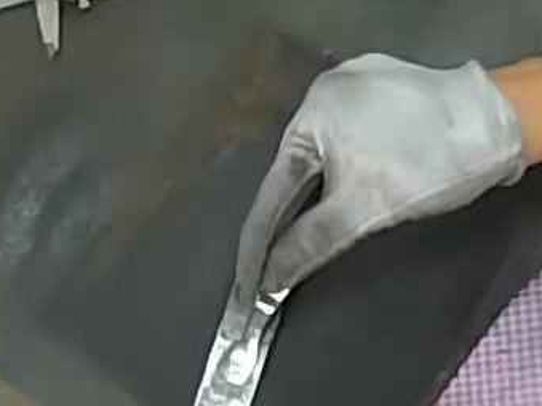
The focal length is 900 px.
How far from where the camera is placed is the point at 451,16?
0.527 m

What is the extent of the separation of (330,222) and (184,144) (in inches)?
5.38

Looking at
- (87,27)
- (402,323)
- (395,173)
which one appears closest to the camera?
(395,173)

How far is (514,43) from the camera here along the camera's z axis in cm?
53.1

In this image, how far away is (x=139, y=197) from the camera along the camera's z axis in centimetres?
47.6

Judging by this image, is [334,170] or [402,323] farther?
[402,323]

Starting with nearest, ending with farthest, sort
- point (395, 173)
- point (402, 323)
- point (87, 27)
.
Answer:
point (395, 173), point (402, 323), point (87, 27)

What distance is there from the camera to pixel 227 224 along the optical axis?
471 mm

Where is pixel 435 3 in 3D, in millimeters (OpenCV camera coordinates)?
(93, -114, 525)

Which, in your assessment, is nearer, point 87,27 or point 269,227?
point 269,227

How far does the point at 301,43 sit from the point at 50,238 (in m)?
0.174

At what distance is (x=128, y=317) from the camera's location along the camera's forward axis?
459 millimetres

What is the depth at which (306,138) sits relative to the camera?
36.7cm

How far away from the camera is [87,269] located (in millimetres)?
465

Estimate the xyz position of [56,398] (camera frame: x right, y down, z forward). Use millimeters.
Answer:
(-106, 97, 442)

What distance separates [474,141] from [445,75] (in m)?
0.038

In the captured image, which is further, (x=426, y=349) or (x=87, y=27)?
(x=87, y=27)

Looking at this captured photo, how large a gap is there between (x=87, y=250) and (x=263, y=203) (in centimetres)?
13.5

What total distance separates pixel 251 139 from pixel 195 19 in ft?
0.269

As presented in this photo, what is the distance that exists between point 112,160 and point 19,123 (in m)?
0.056

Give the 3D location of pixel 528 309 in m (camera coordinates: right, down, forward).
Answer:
(0.141, 0.059, 0.516)

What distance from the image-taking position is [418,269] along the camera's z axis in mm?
455

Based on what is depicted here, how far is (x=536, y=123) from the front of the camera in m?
0.363
